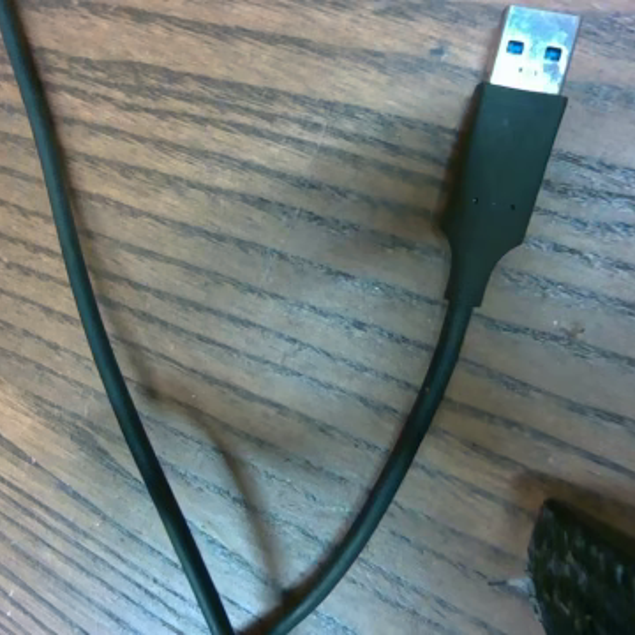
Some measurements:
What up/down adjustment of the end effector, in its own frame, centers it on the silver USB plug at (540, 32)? up 7.5 centimeters
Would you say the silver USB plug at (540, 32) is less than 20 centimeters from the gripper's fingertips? yes
